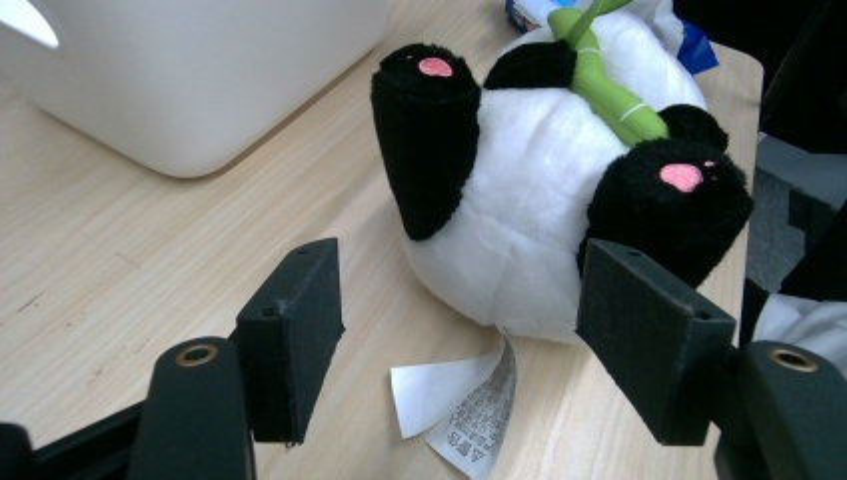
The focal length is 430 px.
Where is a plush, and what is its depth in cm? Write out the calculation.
Pixel: (546, 159)
Endpoints: (400, 215), (726, 136)
Apparent span = sqrt((726 - 400)**2 + (215 - 136)**2) = 335 px
Real span ~ 14.3 cm
Distance from the camera = focal length * real span / apparent span = 430 * 14.3 / 335 = 18.4 cm
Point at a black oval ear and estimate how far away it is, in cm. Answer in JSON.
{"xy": [692, 125], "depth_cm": 18.1}
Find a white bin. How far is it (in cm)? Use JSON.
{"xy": [174, 75], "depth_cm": 21.6}
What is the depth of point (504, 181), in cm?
17.6
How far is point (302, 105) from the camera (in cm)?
33.6
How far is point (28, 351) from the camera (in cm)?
20.6
